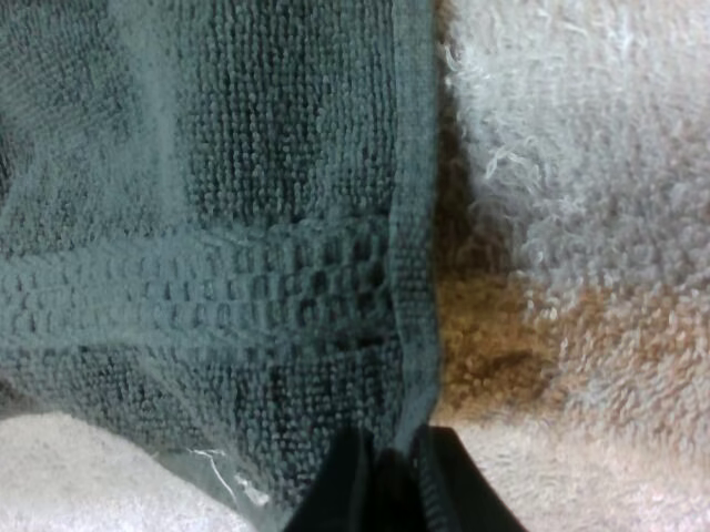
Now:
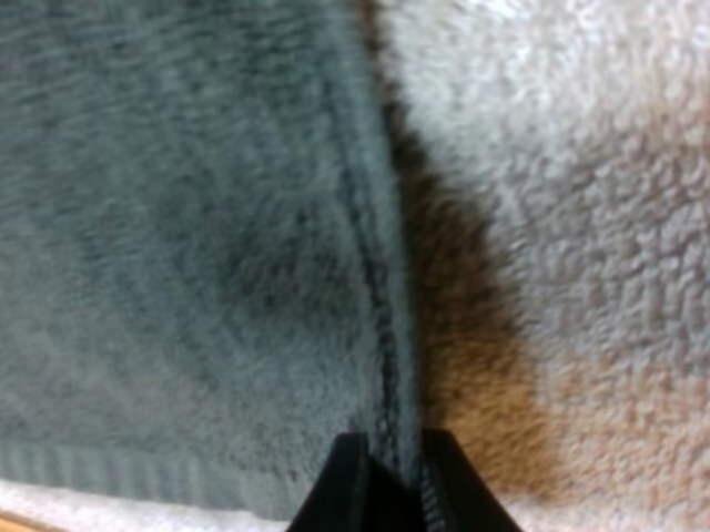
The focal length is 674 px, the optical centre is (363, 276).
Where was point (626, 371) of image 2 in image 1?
out of view
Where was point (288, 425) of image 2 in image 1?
out of view
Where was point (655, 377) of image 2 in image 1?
out of view
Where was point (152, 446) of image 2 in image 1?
out of view
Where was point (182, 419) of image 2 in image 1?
out of view
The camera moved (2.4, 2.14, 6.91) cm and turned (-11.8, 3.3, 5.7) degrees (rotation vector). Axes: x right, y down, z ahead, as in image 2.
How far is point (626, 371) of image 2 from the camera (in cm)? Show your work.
Match in image 1: out of view, so can't triangulate
Depth ≈ 10.1 cm
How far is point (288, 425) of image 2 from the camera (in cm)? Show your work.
Match in image 1: out of view, so can't triangulate
Depth ≈ 15.2 cm
